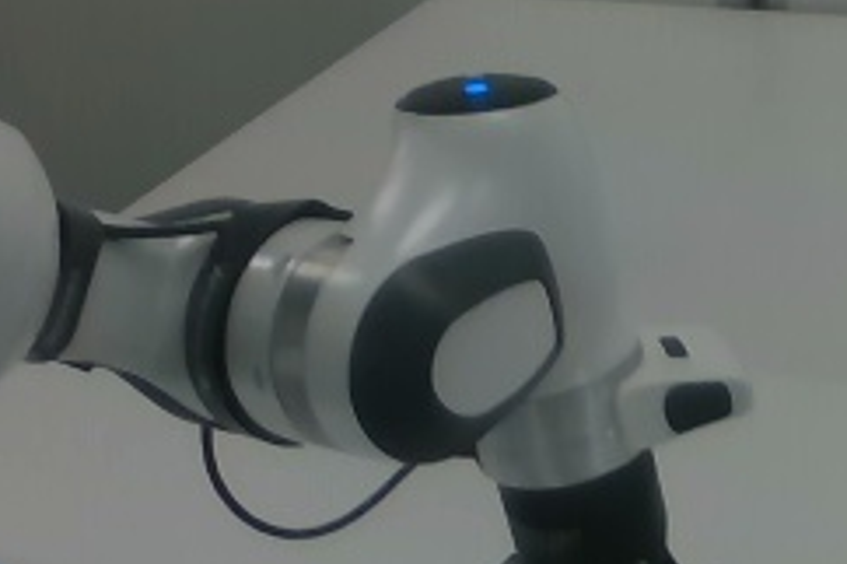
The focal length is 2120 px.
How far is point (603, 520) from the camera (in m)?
0.967
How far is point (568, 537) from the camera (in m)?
0.969
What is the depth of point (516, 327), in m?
0.861
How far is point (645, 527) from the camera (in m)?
0.983
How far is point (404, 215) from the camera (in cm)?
84.8
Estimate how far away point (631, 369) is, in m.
0.944
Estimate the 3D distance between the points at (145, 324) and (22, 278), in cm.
20.0
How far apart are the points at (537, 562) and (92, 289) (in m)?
0.246
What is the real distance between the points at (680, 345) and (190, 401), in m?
0.222
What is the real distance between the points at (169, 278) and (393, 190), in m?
0.104
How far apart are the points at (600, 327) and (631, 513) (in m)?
0.095
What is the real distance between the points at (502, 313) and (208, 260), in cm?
12.8
